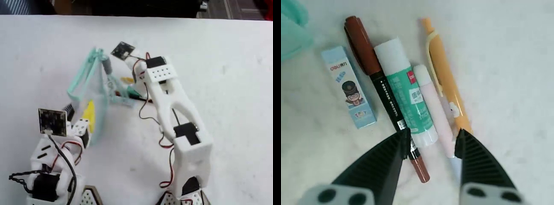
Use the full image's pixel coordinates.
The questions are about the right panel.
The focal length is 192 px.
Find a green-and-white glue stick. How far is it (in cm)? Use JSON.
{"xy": [404, 91], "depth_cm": 14.4}
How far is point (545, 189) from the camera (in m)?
0.19
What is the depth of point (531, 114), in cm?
17.0
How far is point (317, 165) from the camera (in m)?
0.16
